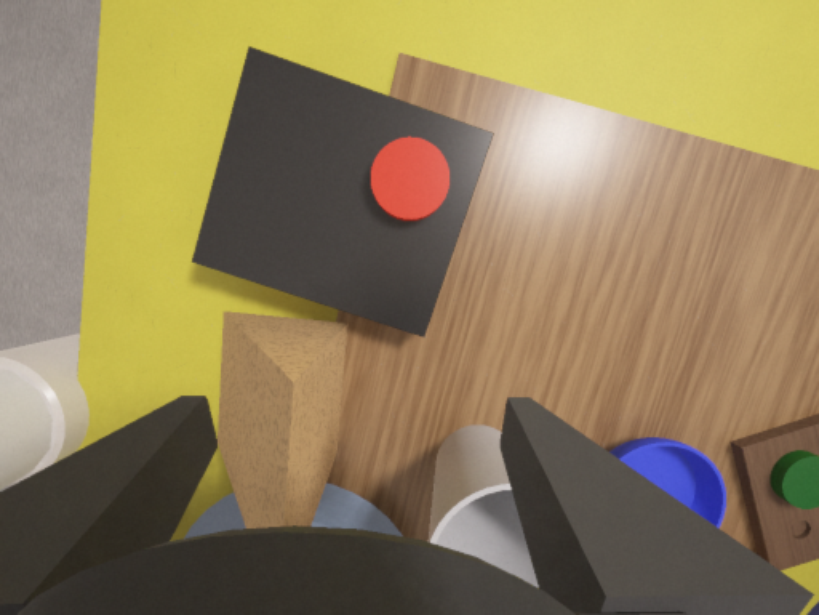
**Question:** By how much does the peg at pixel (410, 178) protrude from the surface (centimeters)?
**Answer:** 1.2 cm

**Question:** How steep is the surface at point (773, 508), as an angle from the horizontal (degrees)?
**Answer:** 1 deg

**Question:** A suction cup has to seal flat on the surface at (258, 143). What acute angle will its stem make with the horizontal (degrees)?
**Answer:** 90 deg

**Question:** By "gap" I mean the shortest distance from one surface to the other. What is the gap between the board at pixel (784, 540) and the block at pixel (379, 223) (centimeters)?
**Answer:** 24.1 cm

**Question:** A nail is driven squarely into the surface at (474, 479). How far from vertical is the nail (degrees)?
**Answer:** 82 deg

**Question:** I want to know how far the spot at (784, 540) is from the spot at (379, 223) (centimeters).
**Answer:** 36.7 cm

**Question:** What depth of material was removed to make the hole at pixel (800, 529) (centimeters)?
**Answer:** 0.3 cm

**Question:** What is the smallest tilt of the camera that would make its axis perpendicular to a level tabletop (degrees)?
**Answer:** 7 deg

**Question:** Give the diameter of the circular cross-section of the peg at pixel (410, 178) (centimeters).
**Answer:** 4.4 cm

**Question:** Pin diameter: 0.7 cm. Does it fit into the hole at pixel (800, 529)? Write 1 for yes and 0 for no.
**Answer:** 1

